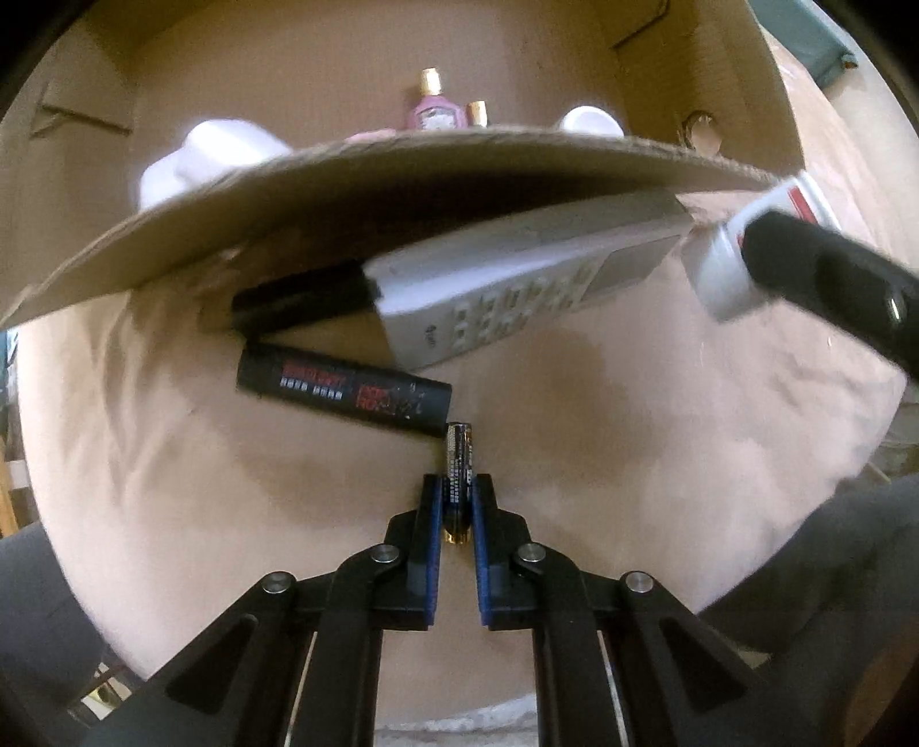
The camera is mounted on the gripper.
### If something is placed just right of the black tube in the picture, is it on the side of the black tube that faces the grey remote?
yes

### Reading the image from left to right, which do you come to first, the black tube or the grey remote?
the black tube

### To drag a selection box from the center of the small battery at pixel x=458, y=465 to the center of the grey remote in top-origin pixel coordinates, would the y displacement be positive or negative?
negative

